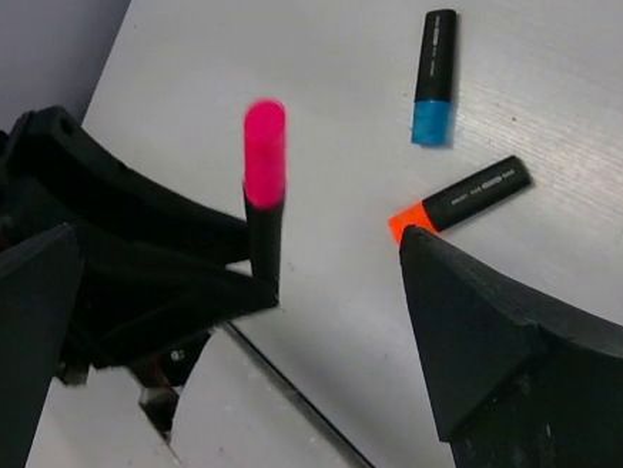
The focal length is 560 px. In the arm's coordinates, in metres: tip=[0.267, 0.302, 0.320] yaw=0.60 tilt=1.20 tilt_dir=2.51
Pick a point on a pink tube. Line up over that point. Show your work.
Pink tube: pixel (265, 117)
Going straight down, the gripper lands at: (543, 268)
Offset right in the picture: about -0.022 m
Offset up in the picture: about 0.046 m
Picture right, in the arm's axes = (cos(yaw), sin(yaw)) = (cos(0.60), sin(0.60)) = (0.825, 0.565)
Picture up, in the arm's axes = (-sin(yaw), cos(yaw)) = (-0.565, 0.825)
Move = offset right * picture right + offset up * picture up = -0.022 * (0.825, 0.565) + 0.046 * (-0.565, 0.825) = (-0.044, 0.026) m
Target = tip + move = (0.267, 0.302) + (-0.044, 0.026) = (0.223, 0.328) m
Distance to move = sqrt((-0.044)^2 + 0.026^2) = 0.051 m
Lined up before the move (within 0.02 m)? 0.051 >= 0.02, so no
